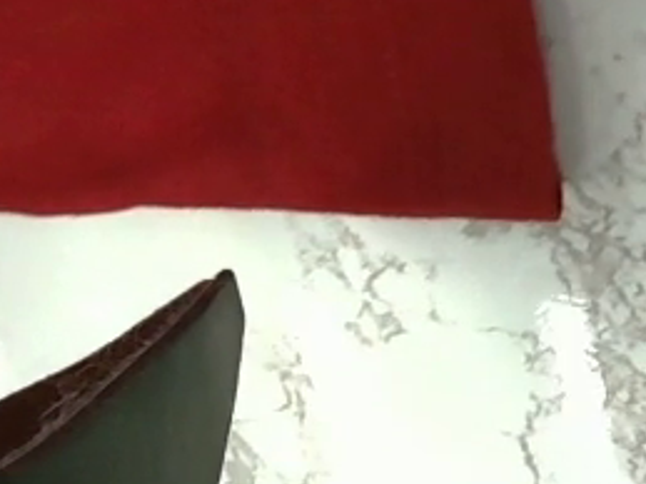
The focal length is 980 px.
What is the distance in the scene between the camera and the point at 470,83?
143mm

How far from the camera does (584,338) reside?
6.51 inches

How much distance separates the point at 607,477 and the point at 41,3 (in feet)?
0.440

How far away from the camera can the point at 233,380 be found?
0.483ft

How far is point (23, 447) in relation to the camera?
9.0 cm

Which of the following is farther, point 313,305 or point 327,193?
point 313,305

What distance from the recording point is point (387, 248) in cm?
17.5

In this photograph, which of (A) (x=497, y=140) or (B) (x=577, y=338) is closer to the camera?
(A) (x=497, y=140)

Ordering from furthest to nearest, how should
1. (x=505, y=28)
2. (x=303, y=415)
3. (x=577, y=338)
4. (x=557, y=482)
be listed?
(x=303, y=415) > (x=557, y=482) > (x=577, y=338) > (x=505, y=28)

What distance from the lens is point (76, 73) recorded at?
0.592ft

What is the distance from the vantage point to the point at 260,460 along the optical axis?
22.8cm

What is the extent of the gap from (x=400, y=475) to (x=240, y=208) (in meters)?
0.070

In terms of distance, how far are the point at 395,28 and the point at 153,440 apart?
0.069 meters

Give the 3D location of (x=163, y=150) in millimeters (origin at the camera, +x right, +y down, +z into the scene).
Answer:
(-28, -16, 179)

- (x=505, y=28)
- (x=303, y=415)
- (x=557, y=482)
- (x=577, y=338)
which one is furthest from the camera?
(x=303, y=415)

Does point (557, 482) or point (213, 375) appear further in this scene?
point (557, 482)

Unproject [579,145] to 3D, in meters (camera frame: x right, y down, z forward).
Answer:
(0.039, -0.015, 0.145)

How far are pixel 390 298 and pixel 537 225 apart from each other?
35 millimetres

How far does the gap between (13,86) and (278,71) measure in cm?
5.9

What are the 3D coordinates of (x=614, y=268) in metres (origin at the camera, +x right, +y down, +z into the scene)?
(0.047, 0.004, 0.154)

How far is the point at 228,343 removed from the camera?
5.73 inches

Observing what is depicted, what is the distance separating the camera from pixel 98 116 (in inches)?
7.21

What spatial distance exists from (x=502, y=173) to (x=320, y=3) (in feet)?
0.125
